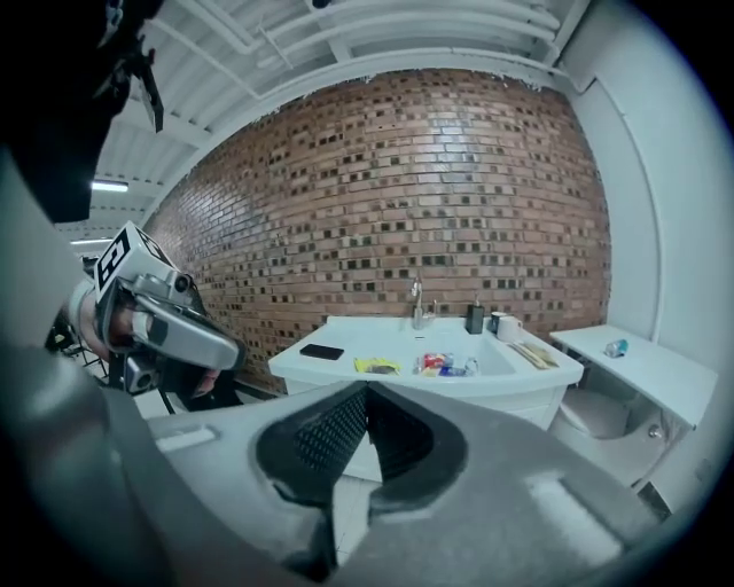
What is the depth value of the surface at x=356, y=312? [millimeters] It's 965 millimeters away.
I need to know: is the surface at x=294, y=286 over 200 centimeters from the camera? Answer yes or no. No.
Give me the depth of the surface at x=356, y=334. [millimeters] About 827 millimeters from the camera.
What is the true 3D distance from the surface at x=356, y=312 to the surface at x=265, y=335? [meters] Looks like 0.749 meters.
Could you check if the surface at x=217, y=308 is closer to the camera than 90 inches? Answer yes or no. Yes.
